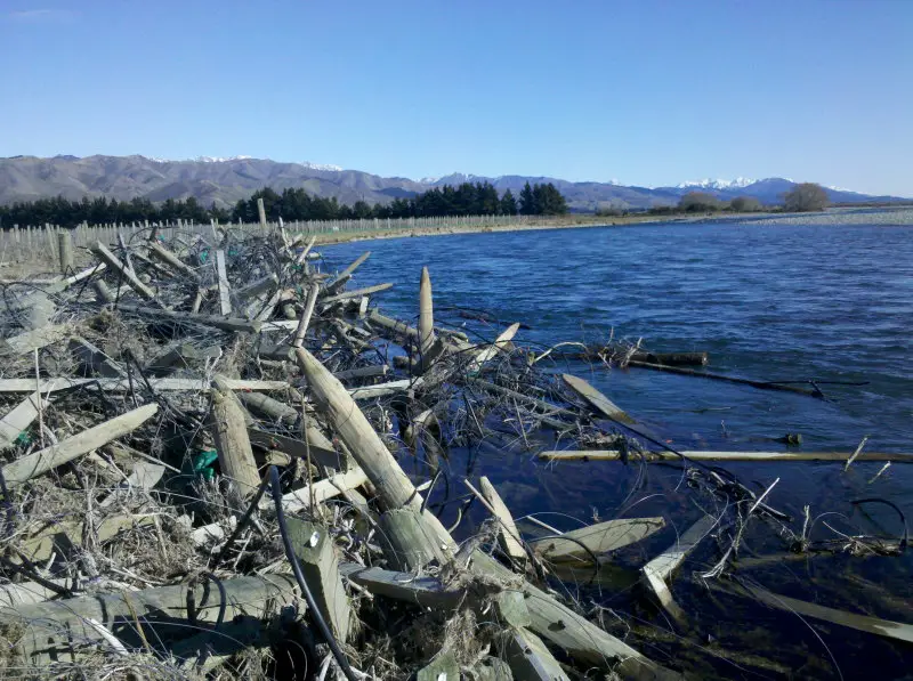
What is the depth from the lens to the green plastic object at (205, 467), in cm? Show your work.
Edges: (208, 450), (208, 481)
True size parallel to the image plane ~ 22.0 cm
Size in pixels = 481 - 450 = 31 px
Focal length ~ 670 px
Distance = focal length * true size / size in pixels = 670 * 22.0 / 31 = 475.5 cm
